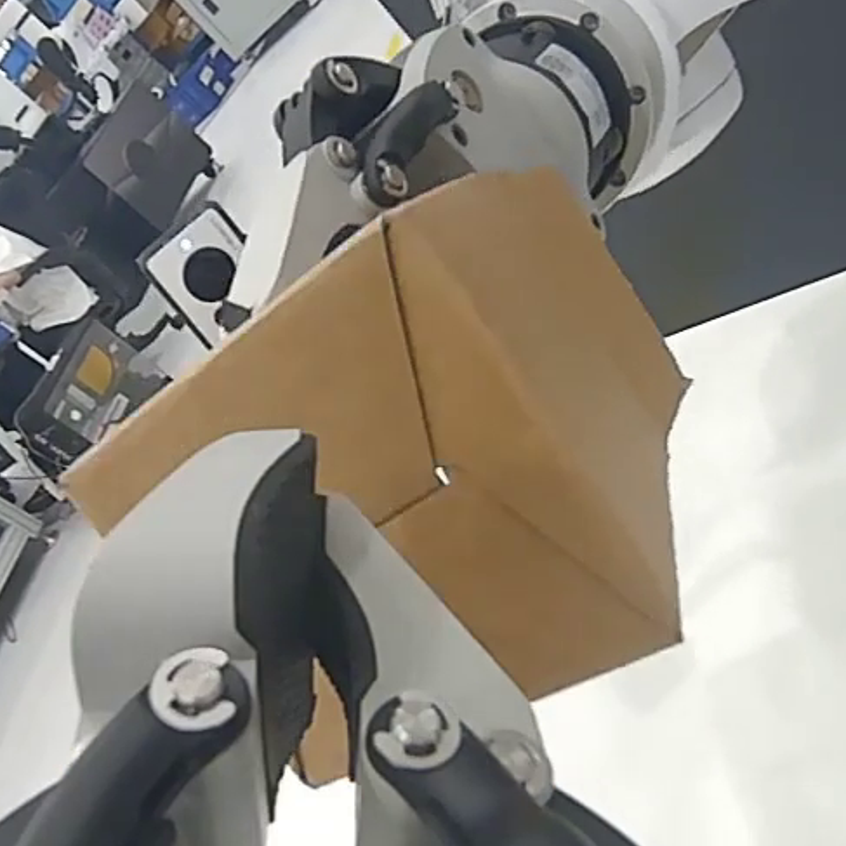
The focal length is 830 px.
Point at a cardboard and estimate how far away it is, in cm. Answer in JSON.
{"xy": [476, 369], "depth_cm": 12.3}
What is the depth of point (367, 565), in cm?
11.6
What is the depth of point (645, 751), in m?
0.397
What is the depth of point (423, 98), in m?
0.185
